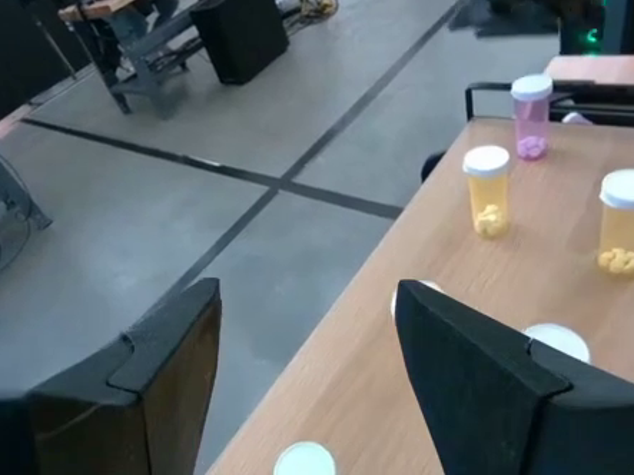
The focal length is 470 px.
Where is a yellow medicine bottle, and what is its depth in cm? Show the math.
Pixel: (487, 160)
Endpoints: (469, 191), (506, 192)
Apparent size = √((506 − 469)² + (192 − 191)²) = 37 px
Actual size ≈ 2.3 cm
Distance = focal length × actual size / apparent size = 470 × 2.3 / 37 = 29.2 cm
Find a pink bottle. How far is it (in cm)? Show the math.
Pixel: (531, 90)
Endpoints: (531, 75), (531, 159)
Apparent size = 159 − 75 = 84 px
Actual size ≈ 6.4 cm
Distance = focal length × actual size / apparent size = 470 × 6.4 / 84 = 35.8 cm
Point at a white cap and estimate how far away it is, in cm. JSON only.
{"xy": [633, 191], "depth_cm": 23.2}
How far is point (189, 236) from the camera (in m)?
2.123
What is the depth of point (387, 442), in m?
0.241
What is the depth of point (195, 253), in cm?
201.6
